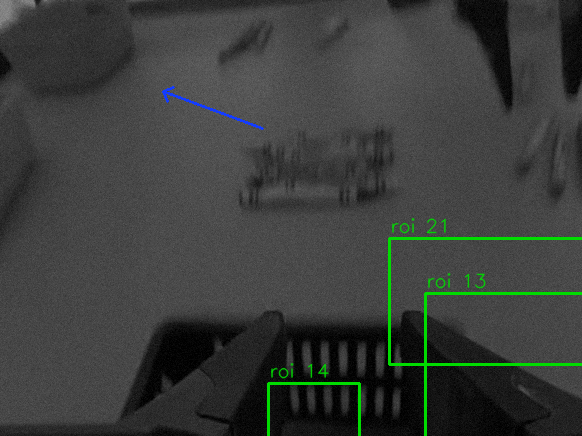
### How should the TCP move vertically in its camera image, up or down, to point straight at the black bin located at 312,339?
down

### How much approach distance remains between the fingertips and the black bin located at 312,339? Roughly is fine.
5 cm

